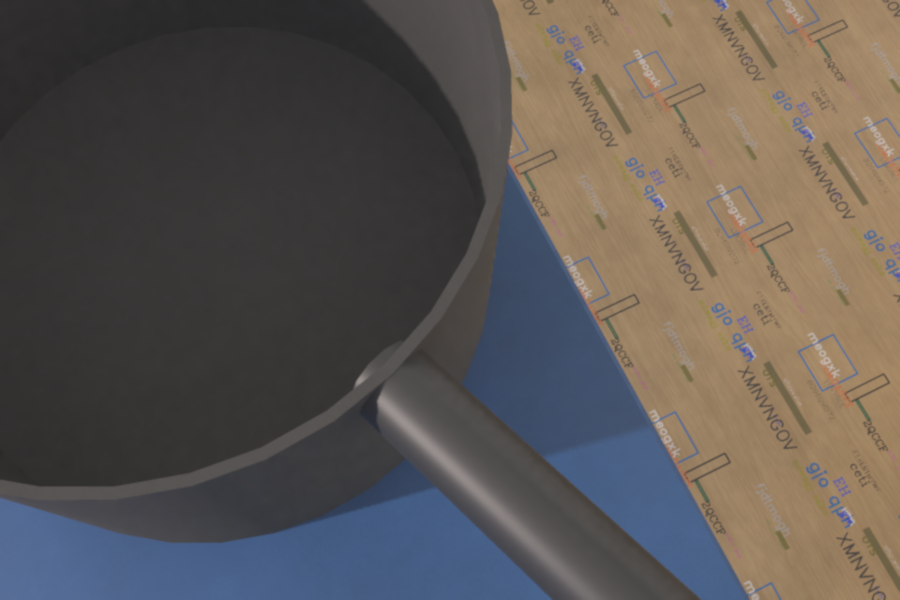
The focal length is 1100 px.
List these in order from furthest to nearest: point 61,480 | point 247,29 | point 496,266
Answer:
point 247,29 → point 496,266 → point 61,480

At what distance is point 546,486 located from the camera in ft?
0.783

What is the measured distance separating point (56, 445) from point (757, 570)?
0.753 m

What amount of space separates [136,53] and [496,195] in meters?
0.202

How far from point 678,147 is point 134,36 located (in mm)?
780

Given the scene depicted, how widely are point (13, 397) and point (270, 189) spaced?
112 mm

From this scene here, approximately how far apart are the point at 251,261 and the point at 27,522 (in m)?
0.113

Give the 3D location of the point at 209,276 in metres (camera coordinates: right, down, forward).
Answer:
(-0.084, -0.008, 0.381)

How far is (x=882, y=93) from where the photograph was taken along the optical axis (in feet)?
3.673

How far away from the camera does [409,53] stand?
1.235ft

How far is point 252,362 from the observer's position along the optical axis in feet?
1.216

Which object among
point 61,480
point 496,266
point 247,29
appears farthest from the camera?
point 247,29

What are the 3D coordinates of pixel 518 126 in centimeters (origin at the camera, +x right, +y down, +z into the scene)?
(7.0, -17.7, 111.4)

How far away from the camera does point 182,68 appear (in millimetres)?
407

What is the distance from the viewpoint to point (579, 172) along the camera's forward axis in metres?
1.096

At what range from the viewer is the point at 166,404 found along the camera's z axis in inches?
14.42

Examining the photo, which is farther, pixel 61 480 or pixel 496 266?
pixel 496 266

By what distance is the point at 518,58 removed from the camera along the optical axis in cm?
113.9

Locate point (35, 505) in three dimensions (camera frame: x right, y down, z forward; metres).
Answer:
(-0.104, 0.052, 0.274)

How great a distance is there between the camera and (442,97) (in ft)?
1.226

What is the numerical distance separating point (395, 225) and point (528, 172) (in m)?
0.725

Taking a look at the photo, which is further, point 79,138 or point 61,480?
point 79,138

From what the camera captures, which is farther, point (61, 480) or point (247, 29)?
point (247, 29)
